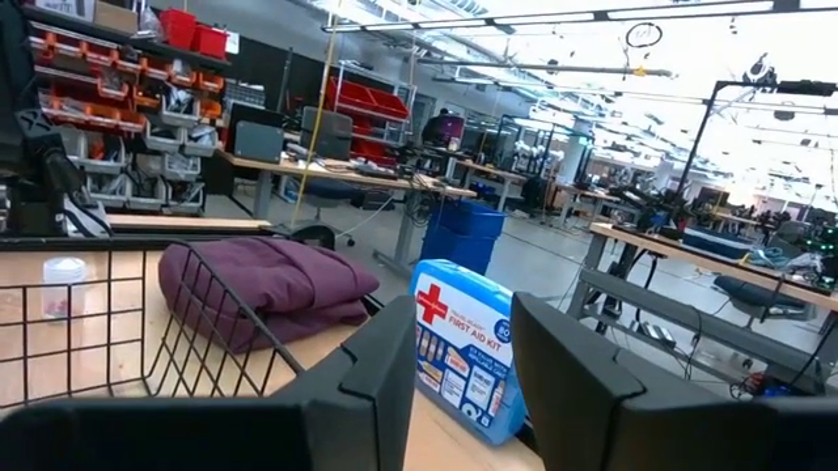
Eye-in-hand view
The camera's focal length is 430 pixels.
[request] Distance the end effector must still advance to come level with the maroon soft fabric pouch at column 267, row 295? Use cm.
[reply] 29.9 cm
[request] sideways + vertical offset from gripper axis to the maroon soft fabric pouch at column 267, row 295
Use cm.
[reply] left by 17.2 cm, down by 15.6 cm
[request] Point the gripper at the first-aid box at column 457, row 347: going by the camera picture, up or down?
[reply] down
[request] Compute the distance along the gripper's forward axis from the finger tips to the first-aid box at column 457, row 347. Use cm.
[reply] 25.4 cm
